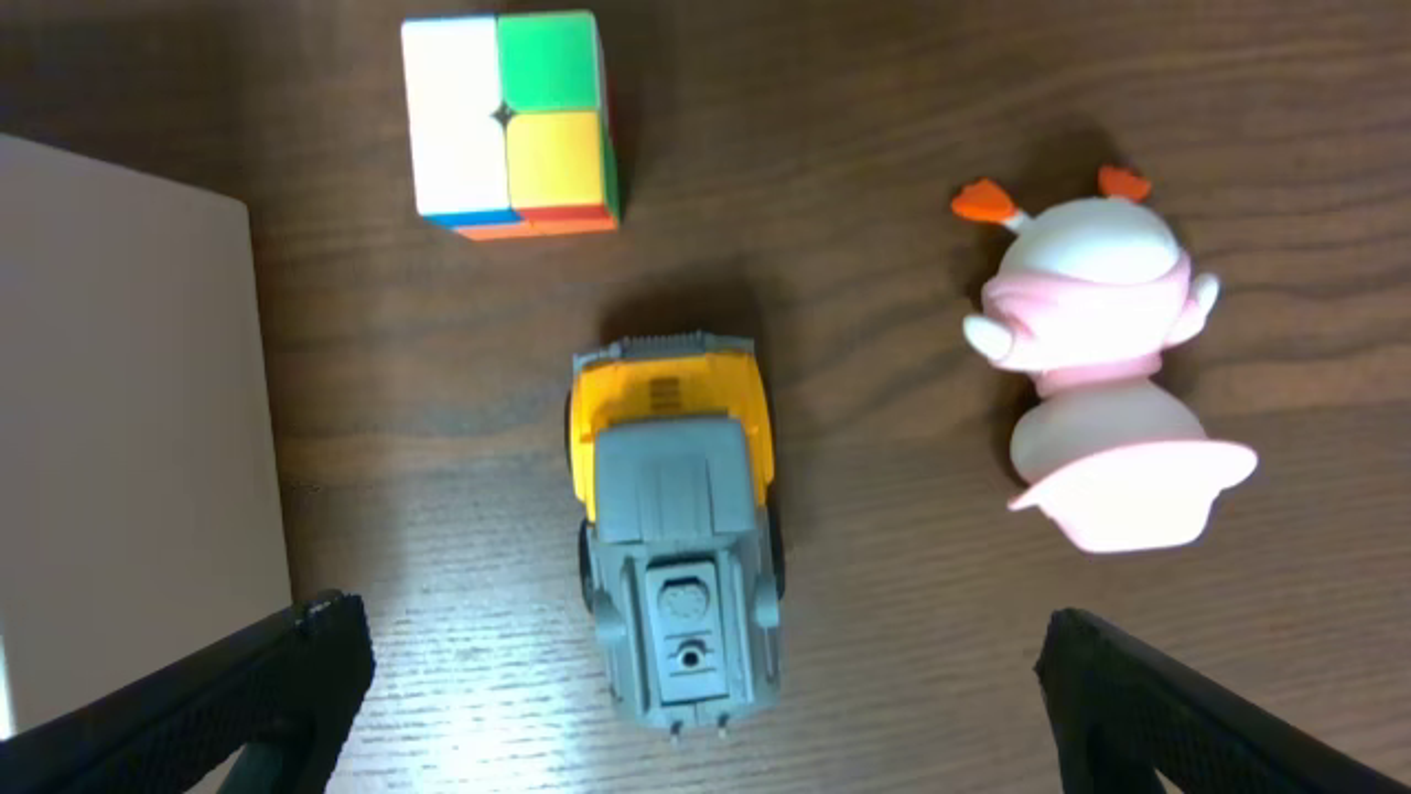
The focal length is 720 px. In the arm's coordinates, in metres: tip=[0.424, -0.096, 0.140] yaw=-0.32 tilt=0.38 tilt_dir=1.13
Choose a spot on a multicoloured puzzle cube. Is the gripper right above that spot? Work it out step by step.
Multicoloured puzzle cube: pixel (508, 84)
Going straight down, the gripper lands at: (684, 520)
Offset right in the image ≈ -0.046 m
Offset up in the image ≈ 0.110 m
Image right, in the arm's axes = (cos(yaw), sin(yaw)) = (cos(-0.32), sin(-0.32)) = (0.949, -0.315)
Image up, in the arm's axes = (-sin(yaw), cos(yaw)) = (0.315, 0.949)
Move = offset right * image right + offset up * image up = -0.046 * (0.949, -0.315) + 0.110 * (0.315, 0.949) = (-0.009, 0.119) m
Target = tip + move = (0.424, -0.096) + (-0.009, 0.119) = (0.415, 0.023) m
Length of the move = sqrt((-0.009)^2 + 0.119^2) = 0.119 m
Lined up (within 0.02 m)? 0.119 >= 0.02, so no
